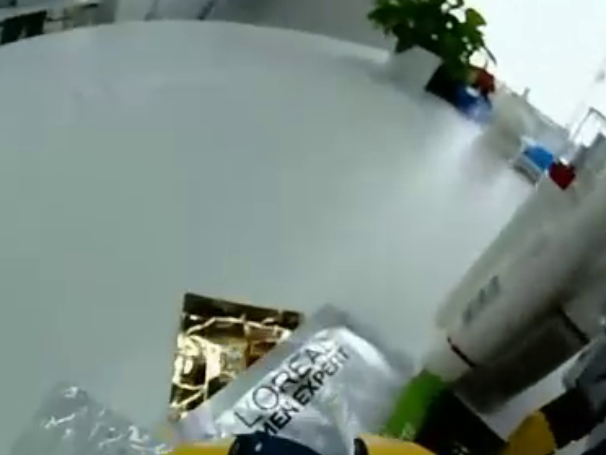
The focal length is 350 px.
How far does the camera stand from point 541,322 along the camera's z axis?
0.126 m

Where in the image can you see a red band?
(562, 175)

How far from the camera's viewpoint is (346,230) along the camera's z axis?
0.254 metres

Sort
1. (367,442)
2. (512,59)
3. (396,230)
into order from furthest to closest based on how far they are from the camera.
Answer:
(512,59), (396,230), (367,442)

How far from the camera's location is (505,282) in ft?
0.430

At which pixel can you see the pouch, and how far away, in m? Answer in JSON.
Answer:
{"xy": [294, 388], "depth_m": 0.144}

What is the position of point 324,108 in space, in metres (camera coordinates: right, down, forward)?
(0.032, -0.169, 0.468)

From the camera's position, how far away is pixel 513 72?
5.819 feet

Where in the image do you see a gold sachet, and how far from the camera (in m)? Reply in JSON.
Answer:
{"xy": [220, 340], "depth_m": 0.154}

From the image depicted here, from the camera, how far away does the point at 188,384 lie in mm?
132

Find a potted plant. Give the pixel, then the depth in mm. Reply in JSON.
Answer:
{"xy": [432, 22], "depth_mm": 786}

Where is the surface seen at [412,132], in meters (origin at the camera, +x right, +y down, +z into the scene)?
(0.177, -0.158, 0.528)

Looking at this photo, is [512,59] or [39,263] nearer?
[39,263]

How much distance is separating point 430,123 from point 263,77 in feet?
1.120

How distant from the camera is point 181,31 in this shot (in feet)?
2.356

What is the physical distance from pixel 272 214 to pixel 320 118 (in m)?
0.230

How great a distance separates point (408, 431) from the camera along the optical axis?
0.462 feet

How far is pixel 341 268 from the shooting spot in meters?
0.220

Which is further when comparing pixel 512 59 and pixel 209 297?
pixel 512 59

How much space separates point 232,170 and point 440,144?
410 millimetres

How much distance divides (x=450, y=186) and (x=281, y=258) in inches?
11.24
